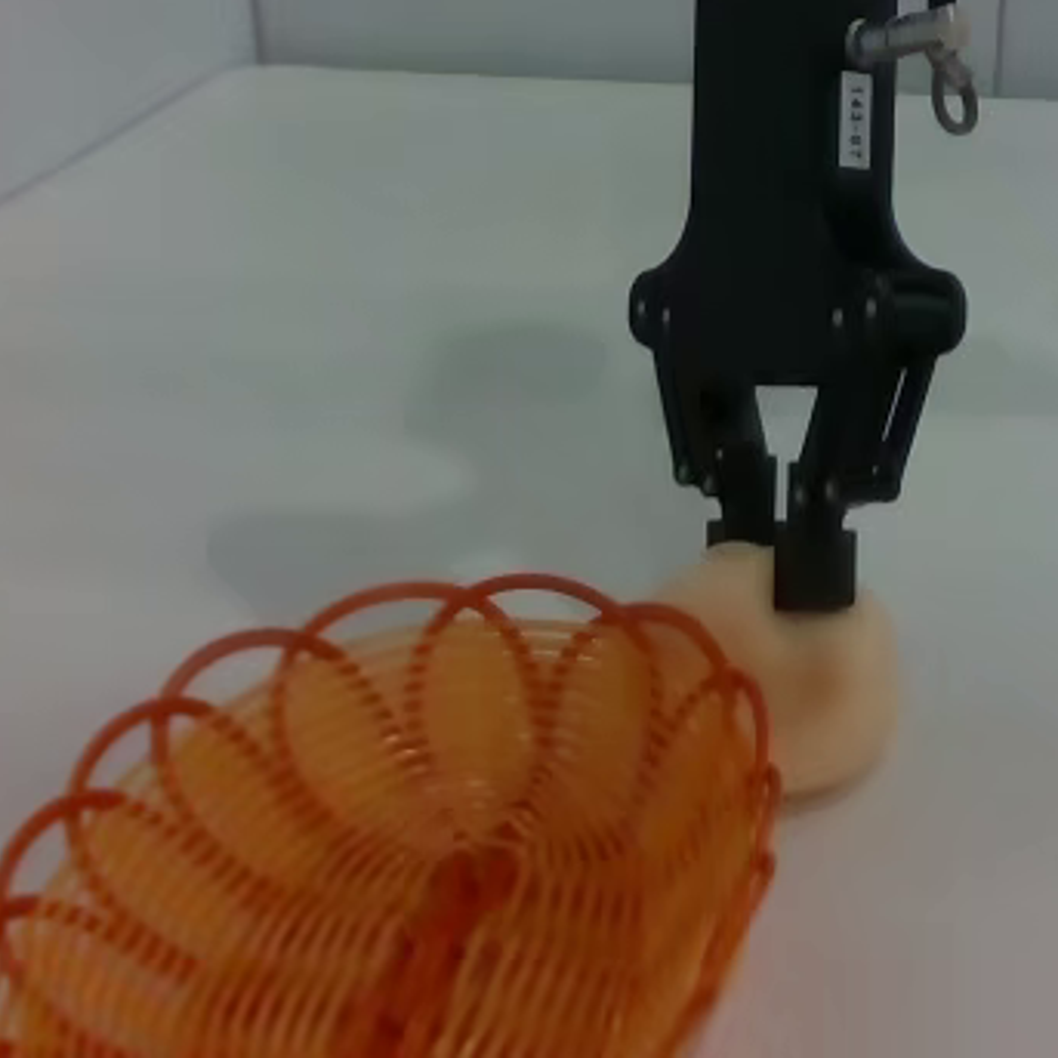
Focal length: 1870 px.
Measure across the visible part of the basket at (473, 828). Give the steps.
Physical size ≈ 14.1 cm
Opposite edges: (35, 817), (772, 817)
Size in pixels = 772 - 35 = 737 px
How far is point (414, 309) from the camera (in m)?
0.683
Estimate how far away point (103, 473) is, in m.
0.571
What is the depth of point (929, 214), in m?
0.765
